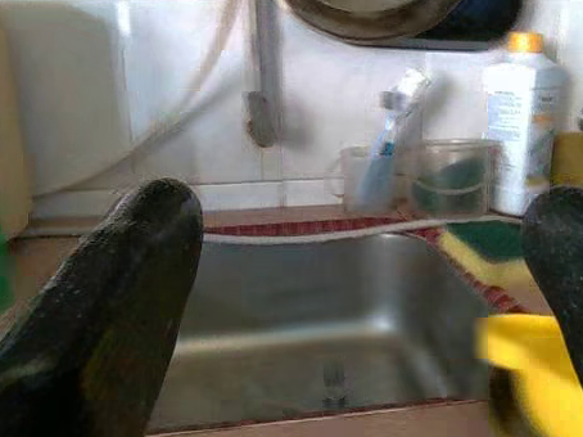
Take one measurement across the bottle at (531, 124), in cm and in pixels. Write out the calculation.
Physical size ≈ 8.4 cm
Opposite edges: (487, 124), (556, 124)
Size in the image = 556 − 487 = 69 px
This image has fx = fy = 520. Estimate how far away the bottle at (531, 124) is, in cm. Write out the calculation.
Distance from the camera = focal length × physical size ÷ size in the image = 520 × 8.4 ÷ 69 = 63.3 cm
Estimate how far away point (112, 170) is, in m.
0.65
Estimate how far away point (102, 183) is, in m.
0.65
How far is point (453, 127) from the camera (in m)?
0.71
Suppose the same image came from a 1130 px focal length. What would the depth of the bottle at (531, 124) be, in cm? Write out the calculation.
Distance from the camera = focal length × physical size ÷ size in the image = 1130 × 8.4 ÷ 69 = 137.6 cm
